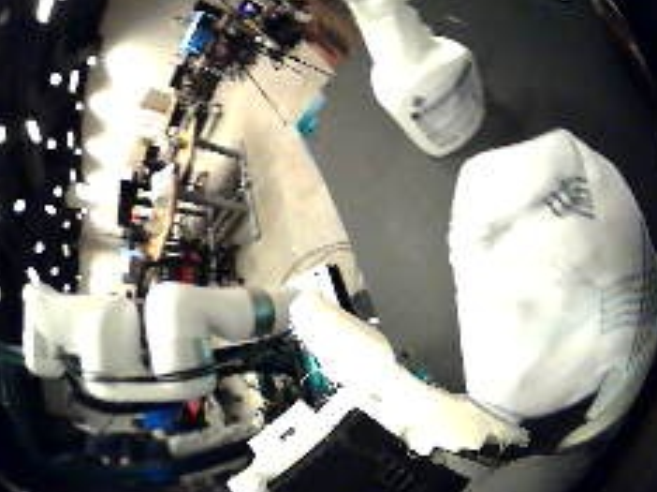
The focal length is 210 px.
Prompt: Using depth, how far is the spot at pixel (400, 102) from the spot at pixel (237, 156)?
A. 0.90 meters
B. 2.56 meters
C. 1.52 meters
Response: B.

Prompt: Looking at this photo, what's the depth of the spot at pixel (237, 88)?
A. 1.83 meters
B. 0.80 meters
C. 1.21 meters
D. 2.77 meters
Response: D.

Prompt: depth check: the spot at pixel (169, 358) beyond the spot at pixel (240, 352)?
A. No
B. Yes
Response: A.

